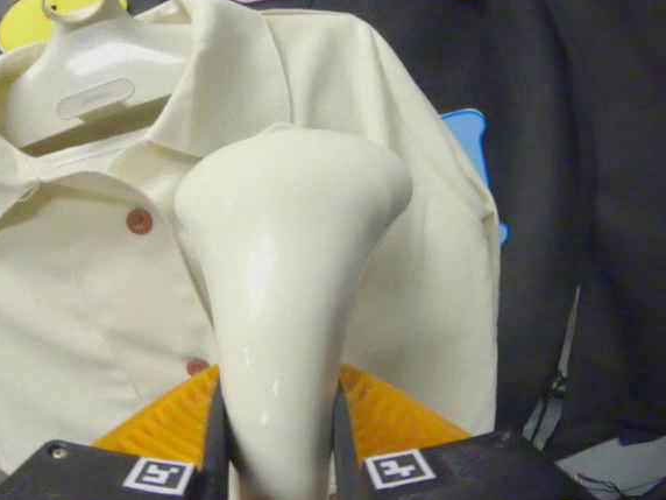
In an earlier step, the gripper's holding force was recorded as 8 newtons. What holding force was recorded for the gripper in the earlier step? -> The recorded holding force was 8 newtons.
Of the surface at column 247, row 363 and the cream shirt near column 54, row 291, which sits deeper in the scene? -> The cream shirt near column 54, row 291
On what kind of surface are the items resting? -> A dark fabric surface.
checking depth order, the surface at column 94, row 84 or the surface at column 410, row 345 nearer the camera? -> The surface at column 94, row 84
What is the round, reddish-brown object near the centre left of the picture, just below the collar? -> It is a button on the garment.
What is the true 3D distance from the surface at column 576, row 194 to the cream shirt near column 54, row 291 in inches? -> 35.2 in
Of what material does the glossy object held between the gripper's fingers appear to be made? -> Smooth, glossy plastic.
